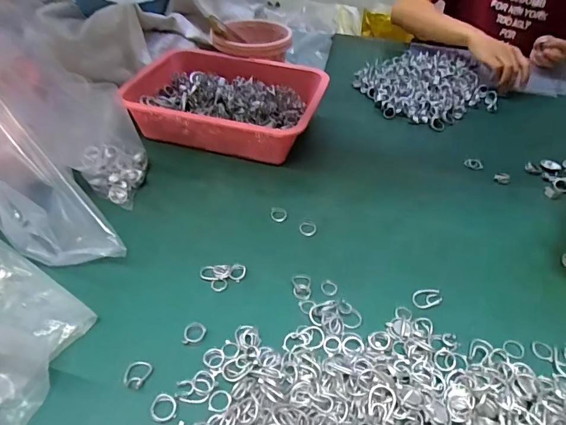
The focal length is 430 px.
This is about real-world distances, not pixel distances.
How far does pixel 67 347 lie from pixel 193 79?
1.628ft

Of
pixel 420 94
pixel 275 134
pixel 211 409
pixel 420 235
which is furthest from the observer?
pixel 420 94

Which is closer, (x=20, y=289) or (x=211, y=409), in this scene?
(x=211, y=409)

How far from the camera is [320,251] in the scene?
0.54 m

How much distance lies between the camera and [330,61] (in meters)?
0.97

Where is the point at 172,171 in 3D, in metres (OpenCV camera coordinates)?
(-0.162, -0.061, 0.634)

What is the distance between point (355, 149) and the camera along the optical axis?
2.218 ft

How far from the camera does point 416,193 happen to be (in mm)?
630

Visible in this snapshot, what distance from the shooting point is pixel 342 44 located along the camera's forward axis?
1.00 meters

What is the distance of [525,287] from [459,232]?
108 millimetres

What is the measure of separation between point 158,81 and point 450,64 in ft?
2.00

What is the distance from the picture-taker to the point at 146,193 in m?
0.60

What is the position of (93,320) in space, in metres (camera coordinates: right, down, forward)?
(-0.192, 0.109, 0.436)

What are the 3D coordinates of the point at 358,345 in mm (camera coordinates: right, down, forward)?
(76, 134, 434)

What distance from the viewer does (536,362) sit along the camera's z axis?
431 mm

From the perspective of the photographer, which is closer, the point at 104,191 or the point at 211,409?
the point at 211,409

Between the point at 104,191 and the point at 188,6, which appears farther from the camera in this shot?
the point at 188,6

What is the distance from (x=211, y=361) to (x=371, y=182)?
0.34 meters

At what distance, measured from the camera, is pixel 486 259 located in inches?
21.57

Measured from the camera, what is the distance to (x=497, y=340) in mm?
446

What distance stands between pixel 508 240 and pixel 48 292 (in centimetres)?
56.2

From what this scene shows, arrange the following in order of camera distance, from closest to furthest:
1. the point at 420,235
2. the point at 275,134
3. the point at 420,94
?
the point at 420,235 < the point at 275,134 < the point at 420,94

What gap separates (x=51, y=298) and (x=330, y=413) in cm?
30.4
